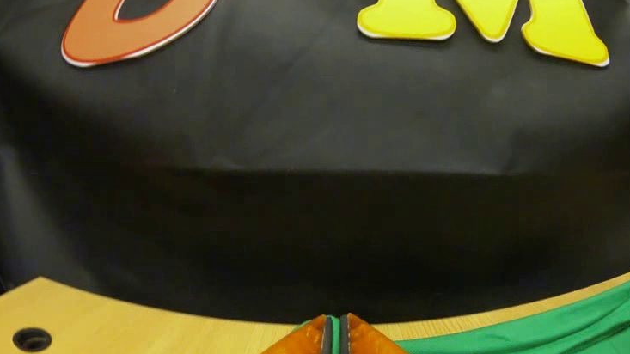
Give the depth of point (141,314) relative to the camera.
Estimated at 23.4 centimetres.
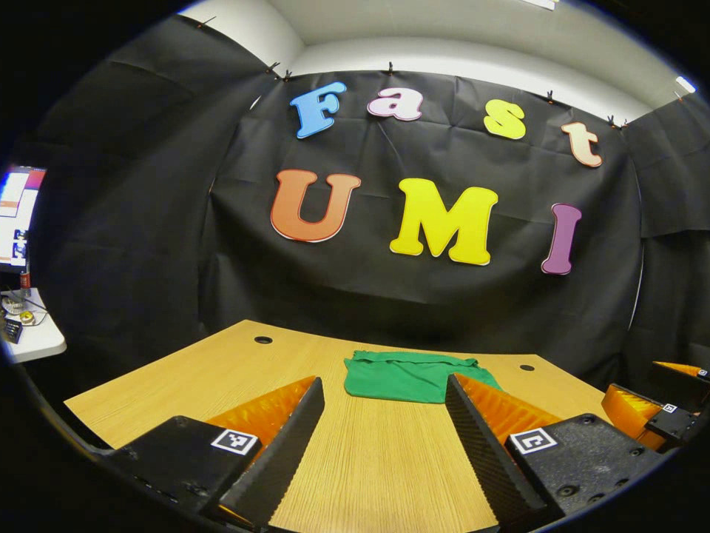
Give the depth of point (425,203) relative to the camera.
Estimated at 72.7 centimetres.
